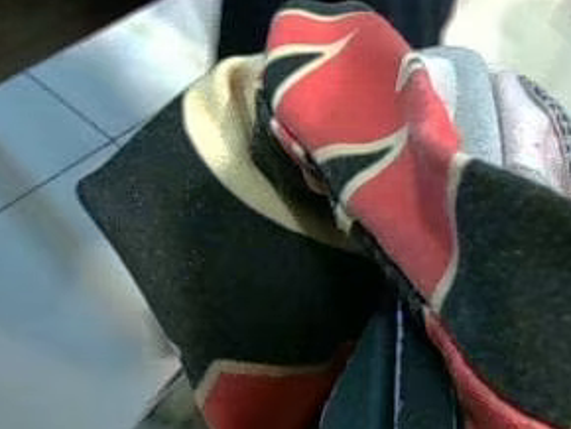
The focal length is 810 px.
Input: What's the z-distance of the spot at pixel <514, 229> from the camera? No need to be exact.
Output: The z-distance from the camera to the spot at pixel <514, 229> is 3 inches.
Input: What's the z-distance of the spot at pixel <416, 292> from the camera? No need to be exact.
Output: The z-distance from the camera to the spot at pixel <416, 292> is 3 inches.
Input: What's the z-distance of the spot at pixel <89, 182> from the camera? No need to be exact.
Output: The z-distance from the camera to the spot at pixel <89, 182> is 5 inches.
